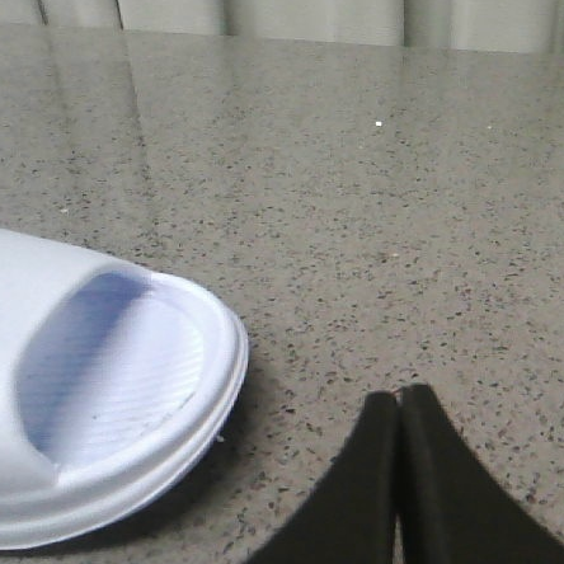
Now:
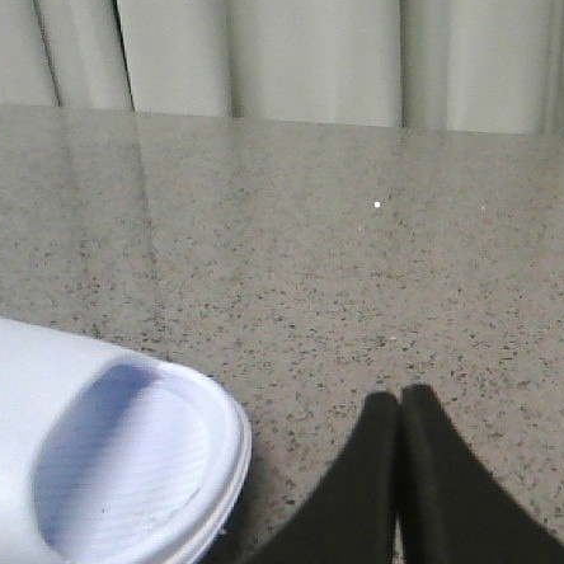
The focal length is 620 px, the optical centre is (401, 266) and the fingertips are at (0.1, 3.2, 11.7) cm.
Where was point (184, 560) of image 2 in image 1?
[179, 463]
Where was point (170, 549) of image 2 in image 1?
[164, 452]
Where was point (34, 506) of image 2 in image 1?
[20, 410]
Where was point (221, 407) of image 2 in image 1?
[218, 318]
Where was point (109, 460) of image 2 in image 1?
[101, 369]
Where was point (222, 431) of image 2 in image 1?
[218, 341]
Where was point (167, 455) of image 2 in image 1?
[160, 364]
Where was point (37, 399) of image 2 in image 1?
[20, 305]
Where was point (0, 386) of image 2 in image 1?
out of view
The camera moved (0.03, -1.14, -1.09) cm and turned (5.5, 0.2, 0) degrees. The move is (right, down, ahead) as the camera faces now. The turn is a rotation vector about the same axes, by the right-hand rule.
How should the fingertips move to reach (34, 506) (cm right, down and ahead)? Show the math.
Match in image 1: (20, 410)
Lens distortion: small
Corrected for the turn = (20, 410) rotated by (-5.5, -0.2, 0) degrees = (6, 475)
Disparity in y = 475 - 506 = -31 px
Pixels from centre = 475 - 266 = 209 px
Depth = (focal length × move down - pixels from centre × move ahead) / disparity = (620 × (-1.14) - 209 × (-1.09)) / (-31) = (-706.8 - (-227.81)) / (-31) = -478.99 / (-31) = 15.5 cm
Right of the camera = (x - centre x) × depth / focal length = (34 - 401) × 15.5 / 620 = -9.2 cm
Down from the camera = (y - centre y) × depth / focal length = (506 - 266) × 15.5 / 620 = 6.0 cm
Offset = (right, down, depth) - fingertips = (-9.2, 6.0, 15.5) - (0.1, 3.2, 11.7) = (-9.3, 2.8, 3.8) cm
Between the fingers? no
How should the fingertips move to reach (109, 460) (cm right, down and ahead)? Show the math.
Match in image 1: (101, 369)
Lens distortion: small
Corrected for the turn = (101, 369) rotated by (-5.5, -0.2, 0) degrees = (92, 432)
Disparity in y = 432 - 460 = -28 px
Pixels from centre = 432 - 266 = 166 px
Depth = (focal length × move down - pixels from centre × move ahead) / disparity = (620 × (-1.14) - 166 × (-1.09)) / (-28) = (-706.8 - (-180.94)) / (-28) = -525.86 / (-28) = 18.8 cm
Right of the camera ≈ -8.7 cm
Down from the camera ≈ 5.8 cm
Offset = (right, down, depth) - fingertips = (-8.7, 5.8, 18.8) - (0.1, 3.2, 11.7) = (-8.8, 2.6, 7.1) cm
Between the fingers? no
